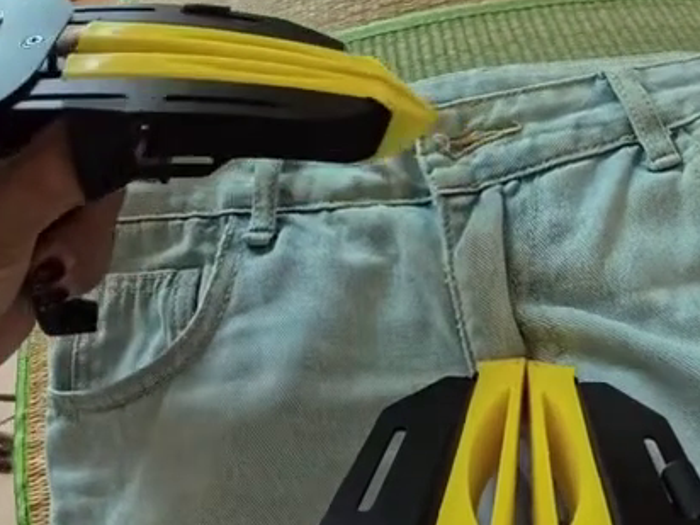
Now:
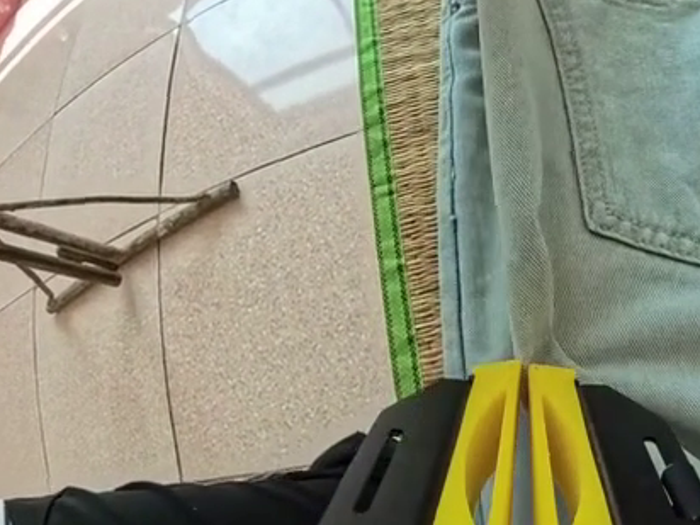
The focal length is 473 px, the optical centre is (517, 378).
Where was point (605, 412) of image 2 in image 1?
on the gripper
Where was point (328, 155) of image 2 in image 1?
hidden
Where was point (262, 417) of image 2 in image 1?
out of view
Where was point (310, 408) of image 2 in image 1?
out of view
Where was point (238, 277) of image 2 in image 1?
hidden
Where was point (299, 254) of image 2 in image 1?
hidden
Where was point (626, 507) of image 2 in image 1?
on the gripper
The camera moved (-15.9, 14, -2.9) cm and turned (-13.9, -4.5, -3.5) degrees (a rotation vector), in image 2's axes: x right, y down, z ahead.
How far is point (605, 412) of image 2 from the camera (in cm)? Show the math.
Match in image 1: it moves with the camera, so can't triangulate
Estimated depth ≈ 10.0 cm
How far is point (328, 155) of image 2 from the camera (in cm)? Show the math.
Match in image 1: hidden, so can't triangulate
Estimated depth ≈ 68.7 cm
